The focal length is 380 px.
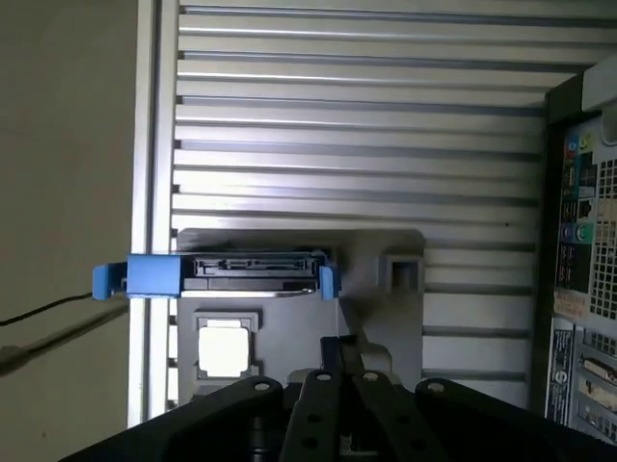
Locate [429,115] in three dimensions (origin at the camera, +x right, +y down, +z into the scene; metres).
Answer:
(0.105, -0.104, 0.331)

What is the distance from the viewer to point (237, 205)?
339 mm

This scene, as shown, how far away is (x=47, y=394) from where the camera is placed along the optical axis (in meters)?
1.167

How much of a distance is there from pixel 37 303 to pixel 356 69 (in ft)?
4.128

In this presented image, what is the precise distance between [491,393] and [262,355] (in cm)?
20.9

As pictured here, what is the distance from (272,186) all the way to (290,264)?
163 millimetres

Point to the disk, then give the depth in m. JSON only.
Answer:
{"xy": [259, 270], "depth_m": 0.185}

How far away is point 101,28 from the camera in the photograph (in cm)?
114.3

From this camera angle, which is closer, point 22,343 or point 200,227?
point 200,227

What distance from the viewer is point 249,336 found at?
1.055 feet

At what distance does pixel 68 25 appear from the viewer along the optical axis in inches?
44.99

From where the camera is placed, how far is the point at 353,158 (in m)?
0.334

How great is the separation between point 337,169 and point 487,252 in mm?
152

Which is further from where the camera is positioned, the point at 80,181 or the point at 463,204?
the point at 80,181

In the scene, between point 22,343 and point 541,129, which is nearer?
point 541,129

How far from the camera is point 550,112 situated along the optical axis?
308 millimetres

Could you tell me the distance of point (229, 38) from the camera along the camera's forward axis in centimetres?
33.4

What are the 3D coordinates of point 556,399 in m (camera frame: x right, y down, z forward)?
(0.209, 0.142, 0.317)
